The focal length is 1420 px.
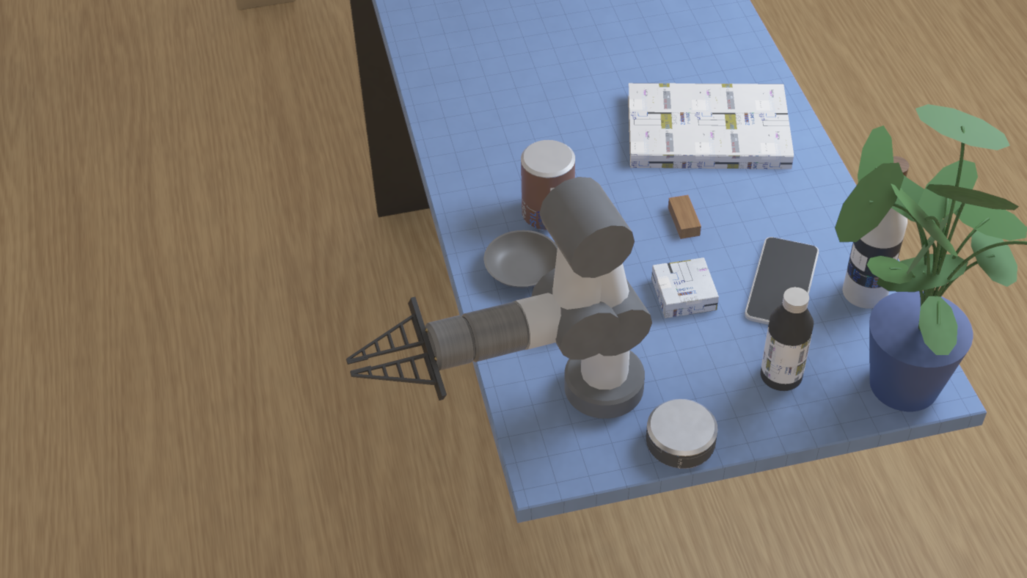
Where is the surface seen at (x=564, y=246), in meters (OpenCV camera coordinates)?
(0.055, -0.046, 1.535)

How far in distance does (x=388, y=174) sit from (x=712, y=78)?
112.4 centimetres

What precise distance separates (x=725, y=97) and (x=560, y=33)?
0.312 meters

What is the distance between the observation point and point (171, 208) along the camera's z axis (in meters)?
3.277

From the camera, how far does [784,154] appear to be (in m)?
2.041

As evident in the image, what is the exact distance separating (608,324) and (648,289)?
0.293 meters

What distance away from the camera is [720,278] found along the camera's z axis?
191.7 centimetres

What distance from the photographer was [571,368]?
5.818 ft

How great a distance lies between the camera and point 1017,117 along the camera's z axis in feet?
11.253

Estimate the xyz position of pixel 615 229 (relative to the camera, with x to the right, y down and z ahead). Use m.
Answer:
(0.109, -0.064, 1.518)

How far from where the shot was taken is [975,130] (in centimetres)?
153.9

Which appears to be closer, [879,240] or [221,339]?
[879,240]

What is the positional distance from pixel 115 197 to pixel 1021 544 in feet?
6.892

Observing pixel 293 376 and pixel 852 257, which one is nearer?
pixel 852 257

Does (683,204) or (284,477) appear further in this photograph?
(284,477)

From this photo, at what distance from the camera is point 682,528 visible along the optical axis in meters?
2.674

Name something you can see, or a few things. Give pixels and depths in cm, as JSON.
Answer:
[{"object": "phone", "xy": [779, 275], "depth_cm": 190.8}, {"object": "block", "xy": [684, 216], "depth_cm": 197.0}]

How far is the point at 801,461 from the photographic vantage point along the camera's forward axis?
174.3cm
